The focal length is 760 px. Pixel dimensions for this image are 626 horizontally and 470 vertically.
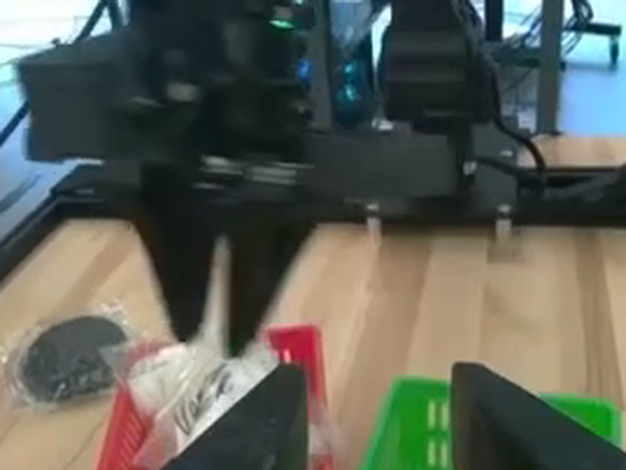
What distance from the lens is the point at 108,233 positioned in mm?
701

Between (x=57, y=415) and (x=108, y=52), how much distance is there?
325 mm

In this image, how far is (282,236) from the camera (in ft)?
0.997

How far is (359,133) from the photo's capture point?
25.0cm

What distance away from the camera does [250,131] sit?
27.8 centimetres

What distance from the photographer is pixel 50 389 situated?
1.654 feet

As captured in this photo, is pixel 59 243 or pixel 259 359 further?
pixel 59 243

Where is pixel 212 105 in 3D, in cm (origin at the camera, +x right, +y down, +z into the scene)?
(-3.5, -4.5, 26.4)

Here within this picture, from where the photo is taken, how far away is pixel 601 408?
361 mm

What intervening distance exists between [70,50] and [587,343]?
378mm

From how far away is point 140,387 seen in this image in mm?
411

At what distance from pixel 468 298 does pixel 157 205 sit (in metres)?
0.303

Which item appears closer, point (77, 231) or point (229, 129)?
point (229, 129)

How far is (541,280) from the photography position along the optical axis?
0.557 metres

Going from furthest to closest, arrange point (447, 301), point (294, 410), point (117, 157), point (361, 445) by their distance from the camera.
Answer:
point (447, 301) > point (361, 445) > point (117, 157) > point (294, 410)

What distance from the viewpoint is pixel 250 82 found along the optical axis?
27.3 centimetres

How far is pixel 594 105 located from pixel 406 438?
268.8 cm

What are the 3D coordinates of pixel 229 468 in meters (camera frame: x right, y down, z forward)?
(-0.008, 0.022, 0.070)

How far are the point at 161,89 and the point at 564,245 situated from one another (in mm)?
437

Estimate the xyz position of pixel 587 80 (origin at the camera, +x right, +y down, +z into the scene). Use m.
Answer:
(1.107, -0.622, 3.048)

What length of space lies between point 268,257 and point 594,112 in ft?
8.868

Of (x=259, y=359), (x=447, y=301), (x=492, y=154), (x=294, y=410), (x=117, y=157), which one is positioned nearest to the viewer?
(x=294, y=410)
